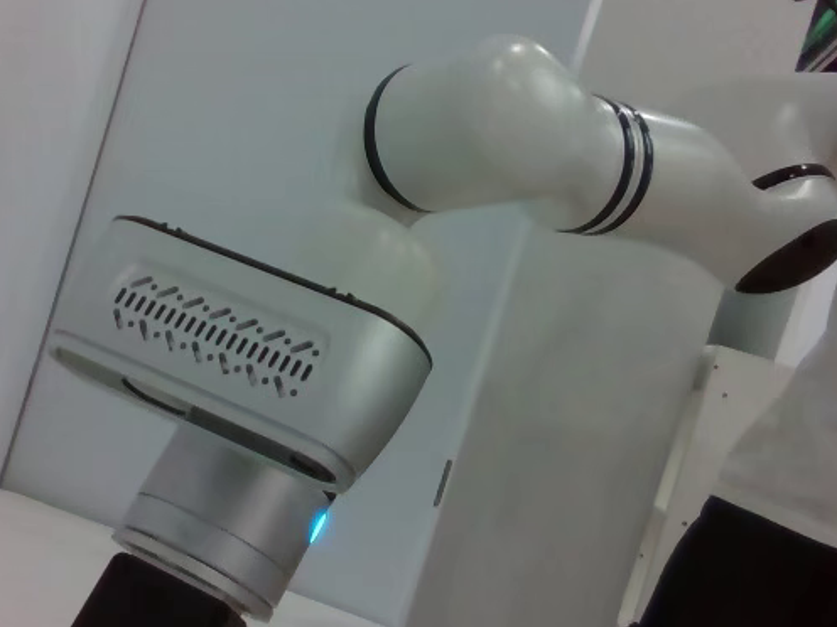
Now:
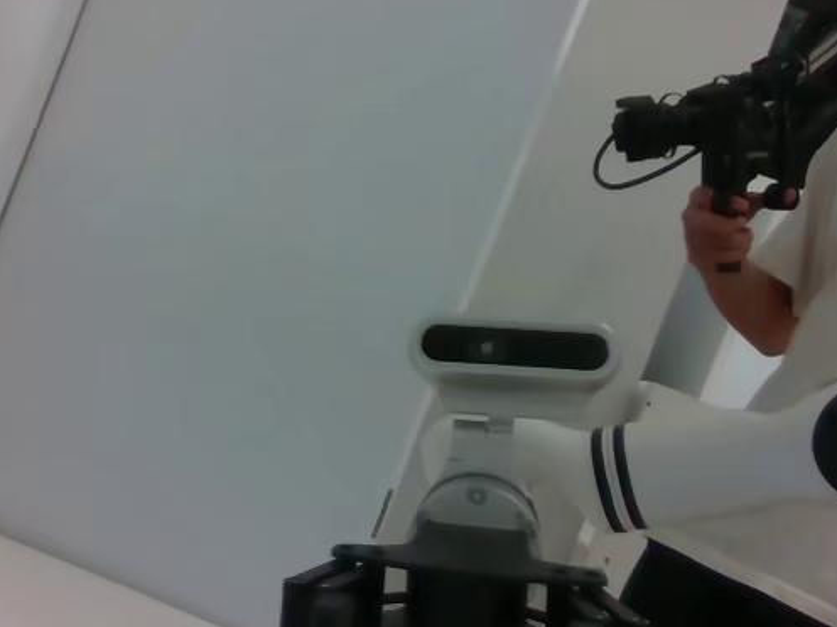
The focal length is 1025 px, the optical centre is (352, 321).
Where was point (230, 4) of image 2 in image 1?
[268, 18]
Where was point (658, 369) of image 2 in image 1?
[728, 331]
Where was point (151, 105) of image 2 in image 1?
[202, 119]
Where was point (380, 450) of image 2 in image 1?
[435, 425]
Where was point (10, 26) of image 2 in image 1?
[70, 59]
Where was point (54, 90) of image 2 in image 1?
[114, 112]
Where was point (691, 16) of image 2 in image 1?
out of view
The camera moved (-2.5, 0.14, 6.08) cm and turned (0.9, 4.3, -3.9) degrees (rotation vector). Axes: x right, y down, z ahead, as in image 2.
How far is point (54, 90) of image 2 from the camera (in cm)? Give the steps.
Same point in image 1: (114, 112)
Lens distortion: small
With the camera's turn undone = (114, 112) rotated by (-0.9, -4.3, 3.9) degrees = (47, 106)
Disparity in y = 106 - 90 = 16 px
Pixels from centre = 106 - 321 = -215 px
Depth = (focal length * move down - pixels from centre * move ahead) / disparity = (1025 * 0.14 - (-215) * 6.08) / 16 = (143.5 - (-1307.2)) / 16 = 1450.7 / 16 = 90.7 cm
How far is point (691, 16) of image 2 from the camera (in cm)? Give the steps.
Same point in image 1: out of view, so can't triangulate
Estimated depth ~ 182.7 cm
